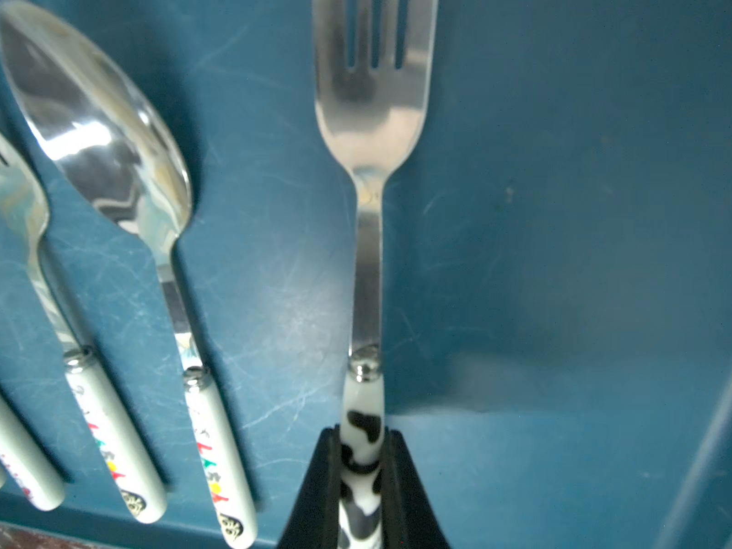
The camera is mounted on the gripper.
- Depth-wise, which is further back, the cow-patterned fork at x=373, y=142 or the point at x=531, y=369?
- the point at x=531, y=369
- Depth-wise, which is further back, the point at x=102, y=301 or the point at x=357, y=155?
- the point at x=102, y=301
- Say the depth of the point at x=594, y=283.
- about 8.0cm
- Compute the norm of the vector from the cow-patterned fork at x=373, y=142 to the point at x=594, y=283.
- about 6.6cm
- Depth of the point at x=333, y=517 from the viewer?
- about 6.2cm
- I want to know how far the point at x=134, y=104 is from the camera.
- about 6.9cm
